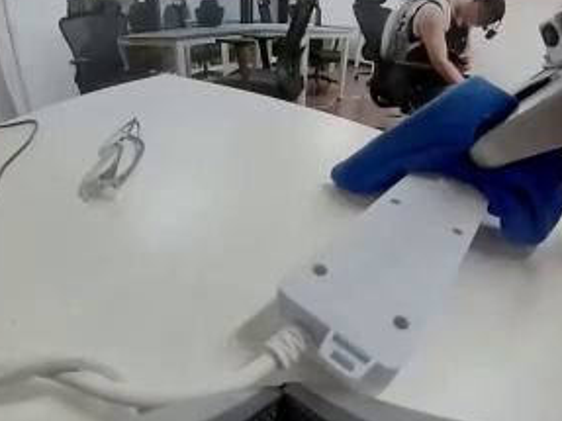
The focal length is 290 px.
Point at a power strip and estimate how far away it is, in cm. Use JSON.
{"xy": [396, 265], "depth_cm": 13.2}
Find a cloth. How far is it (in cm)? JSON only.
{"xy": [445, 145], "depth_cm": 17.0}
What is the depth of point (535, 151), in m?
0.143
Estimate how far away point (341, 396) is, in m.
0.092
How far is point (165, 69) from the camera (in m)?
2.591
